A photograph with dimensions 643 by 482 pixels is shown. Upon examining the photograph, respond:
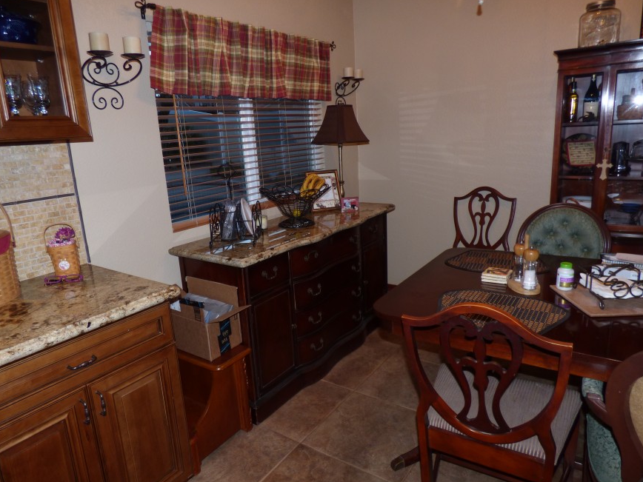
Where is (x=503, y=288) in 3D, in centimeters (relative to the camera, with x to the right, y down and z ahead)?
(73, 19, 178)

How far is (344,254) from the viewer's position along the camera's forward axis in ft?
9.06

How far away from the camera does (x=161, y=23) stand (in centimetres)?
211

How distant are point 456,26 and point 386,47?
1.83 feet

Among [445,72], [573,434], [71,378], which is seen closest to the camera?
[71,378]

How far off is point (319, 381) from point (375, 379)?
0.34 m

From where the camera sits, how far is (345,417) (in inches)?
92.0

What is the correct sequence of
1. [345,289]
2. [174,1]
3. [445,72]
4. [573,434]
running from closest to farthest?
[573,434], [174,1], [345,289], [445,72]

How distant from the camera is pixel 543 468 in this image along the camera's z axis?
1.37 metres

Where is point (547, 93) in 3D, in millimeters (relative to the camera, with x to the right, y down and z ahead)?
(1508, -983, 2999)

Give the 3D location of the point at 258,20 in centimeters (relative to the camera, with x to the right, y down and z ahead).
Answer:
(-39, -138, 275)

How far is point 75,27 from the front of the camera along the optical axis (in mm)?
1741

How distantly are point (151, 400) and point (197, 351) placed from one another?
1.44 ft

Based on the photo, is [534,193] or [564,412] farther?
[534,193]

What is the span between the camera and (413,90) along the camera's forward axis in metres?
3.49

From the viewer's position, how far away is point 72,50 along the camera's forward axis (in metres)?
1.56

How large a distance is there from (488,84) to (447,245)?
123 cm

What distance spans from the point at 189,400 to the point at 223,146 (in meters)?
1.46

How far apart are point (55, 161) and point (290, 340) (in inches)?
56.1

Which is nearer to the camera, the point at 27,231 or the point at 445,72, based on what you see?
the point at 27,231

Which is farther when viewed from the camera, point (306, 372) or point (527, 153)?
point (527, 153)

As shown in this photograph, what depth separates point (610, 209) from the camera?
2773 mm

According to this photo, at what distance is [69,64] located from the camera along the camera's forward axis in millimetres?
1557
